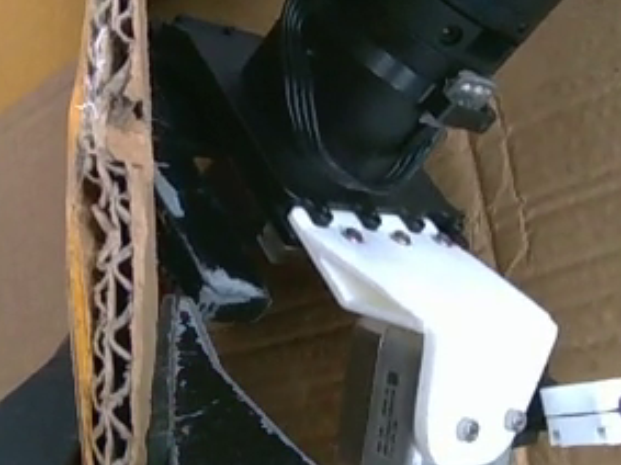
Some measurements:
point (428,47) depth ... 0.213 m
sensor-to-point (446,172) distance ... 0.306 m
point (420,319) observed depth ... 0.204 m
